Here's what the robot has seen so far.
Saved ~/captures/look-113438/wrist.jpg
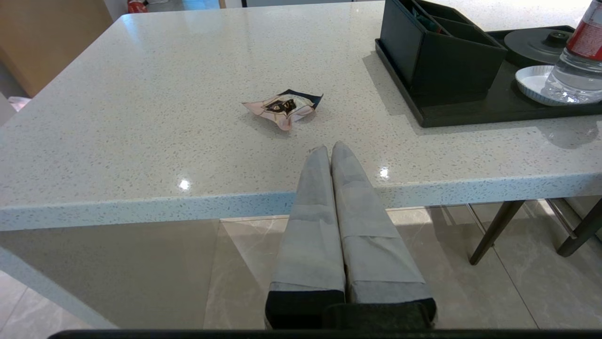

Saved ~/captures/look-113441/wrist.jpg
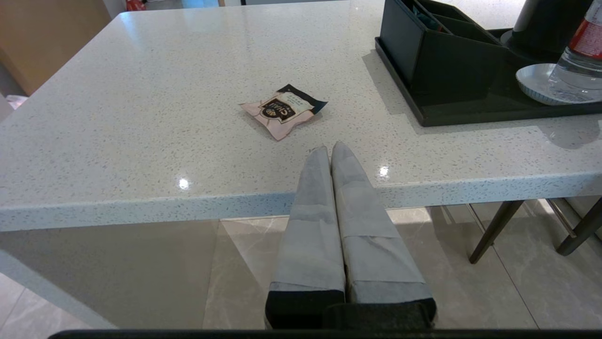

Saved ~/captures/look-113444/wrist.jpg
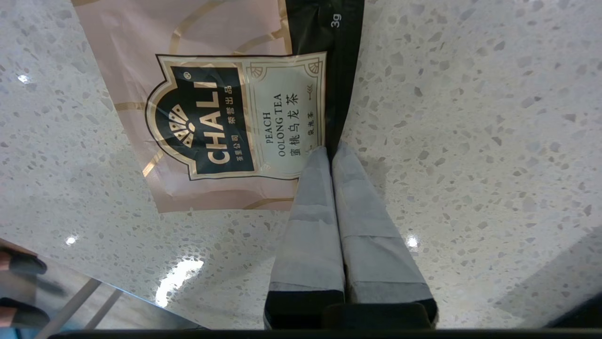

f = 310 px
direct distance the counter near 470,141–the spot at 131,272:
16.4 cm
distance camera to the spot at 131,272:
15.2 cm
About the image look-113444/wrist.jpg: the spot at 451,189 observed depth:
11.6 cm
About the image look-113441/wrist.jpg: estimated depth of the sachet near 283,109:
38.8 cm
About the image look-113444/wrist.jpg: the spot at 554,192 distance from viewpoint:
10.4 cm
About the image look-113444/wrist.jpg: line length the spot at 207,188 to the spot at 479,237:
11.1 cm
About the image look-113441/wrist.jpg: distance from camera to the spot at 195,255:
99.1 cm
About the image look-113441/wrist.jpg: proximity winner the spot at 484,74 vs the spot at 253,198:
the spot at 253,198
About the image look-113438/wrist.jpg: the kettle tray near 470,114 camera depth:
37.2 cm
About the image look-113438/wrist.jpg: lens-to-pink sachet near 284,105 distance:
39.0 cm
